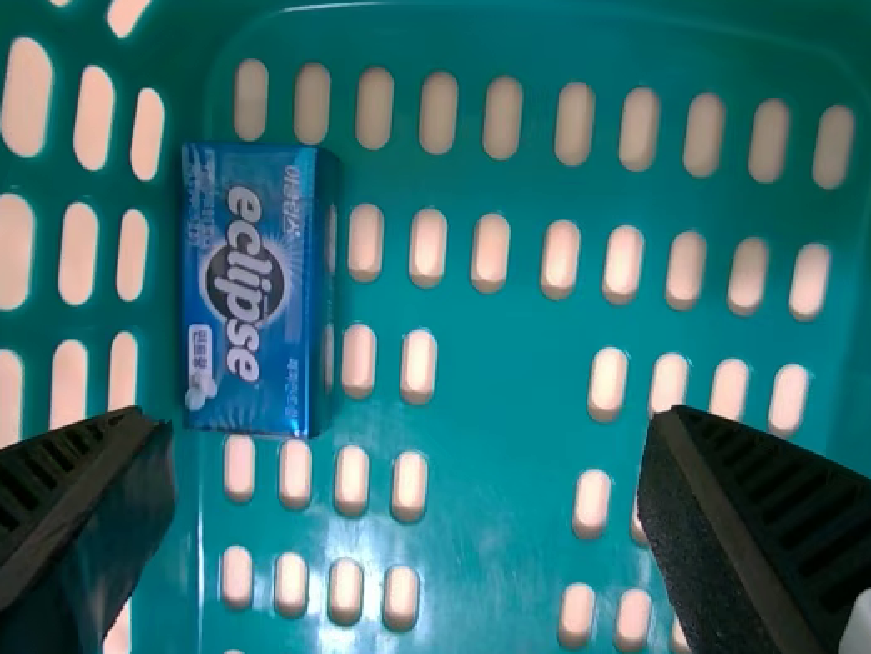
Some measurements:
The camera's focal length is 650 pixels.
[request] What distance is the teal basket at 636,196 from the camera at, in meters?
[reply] Estimated at 0.180m.
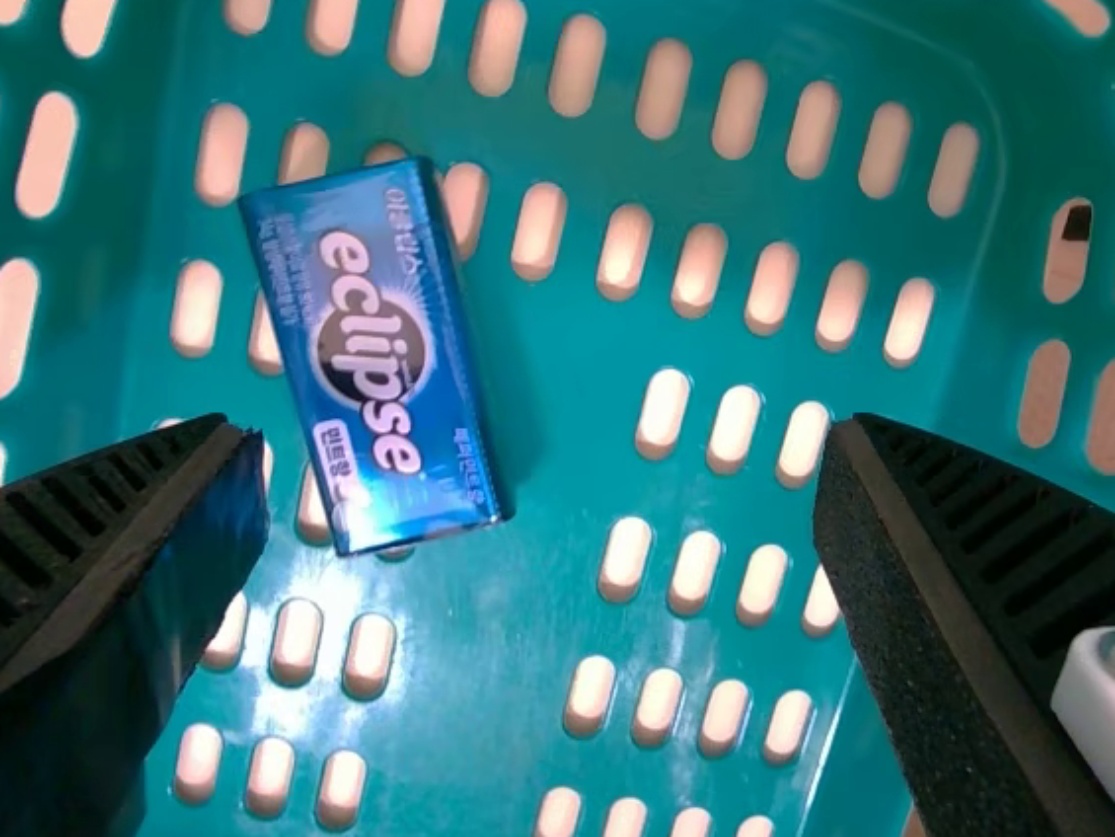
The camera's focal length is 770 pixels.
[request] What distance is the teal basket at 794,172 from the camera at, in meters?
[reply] Estimated at 0.179m.
